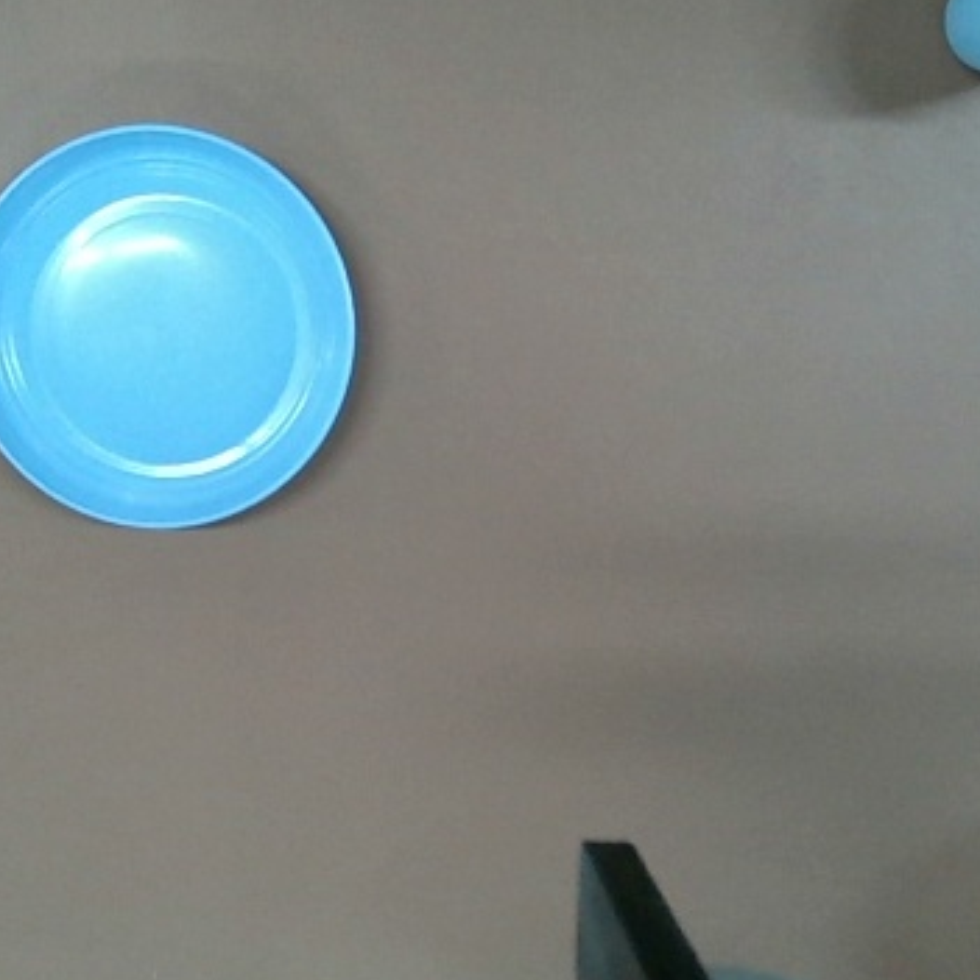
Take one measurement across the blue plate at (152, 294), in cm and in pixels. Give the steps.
Real size ≈ 19.9 cm
Edge pixels: (154, 127), (154, 526)
Apparent size = 526 − 127 = 399 px
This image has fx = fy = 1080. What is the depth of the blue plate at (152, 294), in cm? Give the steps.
Distance = focal length × real size / apparent size = 1080 × 19.9 / 399 = 53.9 cm
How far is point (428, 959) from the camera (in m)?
0.609
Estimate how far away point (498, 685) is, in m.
0.583
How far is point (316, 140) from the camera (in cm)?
54.1
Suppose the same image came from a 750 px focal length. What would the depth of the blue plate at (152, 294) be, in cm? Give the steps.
Distance = focal length × real size / apparent size = 750 × 19.9 / 399 = 37.4 cm
